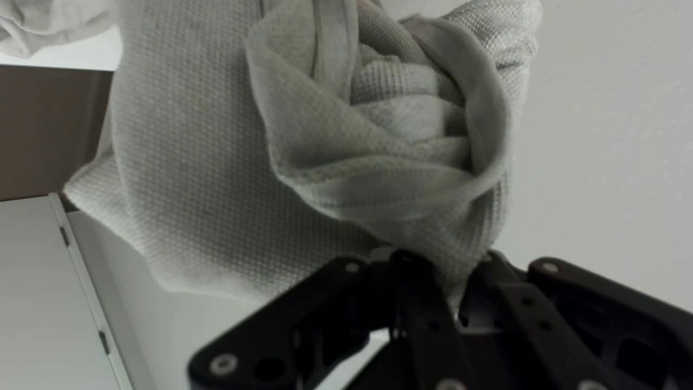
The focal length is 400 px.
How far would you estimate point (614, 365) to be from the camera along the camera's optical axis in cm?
10.2

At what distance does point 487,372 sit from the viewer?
0.273 feet

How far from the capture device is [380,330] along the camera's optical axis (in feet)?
0.421

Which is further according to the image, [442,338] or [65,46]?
[65,46]

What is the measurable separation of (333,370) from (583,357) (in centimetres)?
6.4

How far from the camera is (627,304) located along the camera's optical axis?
0.102 meters

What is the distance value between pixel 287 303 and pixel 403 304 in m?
0.030

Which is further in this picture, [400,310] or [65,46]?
[65,46]

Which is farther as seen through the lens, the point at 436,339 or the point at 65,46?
the point at 65,46

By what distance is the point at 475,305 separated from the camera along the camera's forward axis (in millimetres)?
118

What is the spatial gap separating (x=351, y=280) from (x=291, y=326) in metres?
0.025

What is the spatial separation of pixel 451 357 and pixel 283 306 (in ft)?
0.146

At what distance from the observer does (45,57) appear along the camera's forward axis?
72.0 centimetres

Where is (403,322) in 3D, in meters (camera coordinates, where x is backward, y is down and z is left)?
(-0.091, 0.029, -0.012)

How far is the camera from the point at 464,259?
12.3cm

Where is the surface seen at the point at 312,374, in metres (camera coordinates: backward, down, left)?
(-0.101, 0.045, 0.009)

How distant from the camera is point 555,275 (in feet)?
0.379

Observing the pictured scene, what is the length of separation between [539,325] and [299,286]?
0.060m

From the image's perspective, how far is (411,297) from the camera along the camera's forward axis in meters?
0.098

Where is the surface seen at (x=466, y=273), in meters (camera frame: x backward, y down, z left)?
(-0.121, 0.023, -0.036)

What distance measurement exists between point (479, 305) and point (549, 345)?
31 millimetres
